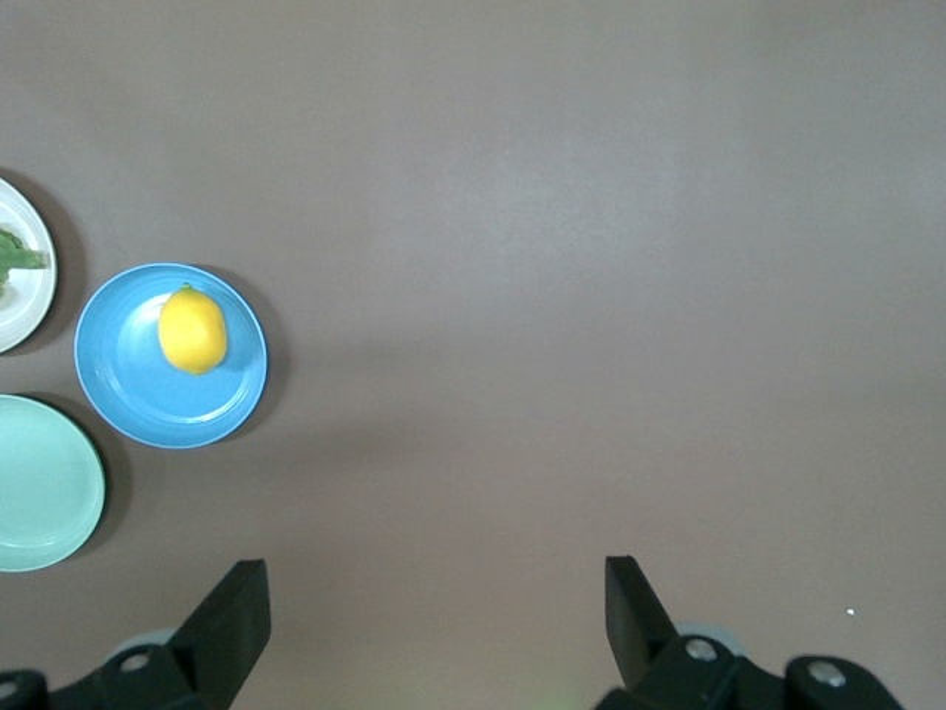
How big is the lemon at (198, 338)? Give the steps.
True size ≈ 7.6 cm
Edge pixels: (164, 304), (221, 361)
Size in the image = √((221 - 164)² + (361 - 304)²) = 81 px
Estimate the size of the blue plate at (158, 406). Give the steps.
True size ≈ 19.7 cm
Edge pixels: (74, 355), (266, 355)
Size in the image = 266 - 74 = 192 px
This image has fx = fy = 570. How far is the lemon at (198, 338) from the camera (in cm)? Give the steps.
Depth = focal length × true size / size in the image = 570 × 7.6 / 81 = 53.5 cm
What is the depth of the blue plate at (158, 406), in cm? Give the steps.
Depth = focal length × true size / size in the image = 570 × 19.7 / 192 = 58.5 cm
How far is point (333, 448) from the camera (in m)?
0.654
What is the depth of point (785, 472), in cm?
68.0
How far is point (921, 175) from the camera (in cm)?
63.2
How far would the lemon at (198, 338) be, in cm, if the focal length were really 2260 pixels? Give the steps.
Depth = focal length × true size / size in the image = 2260 × 7.6 / 81 = 212.0 cm
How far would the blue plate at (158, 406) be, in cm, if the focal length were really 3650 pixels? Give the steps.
Depth = focal length × true size / size in the image = 3650 × 19.7 / 192 = 374.5 cm
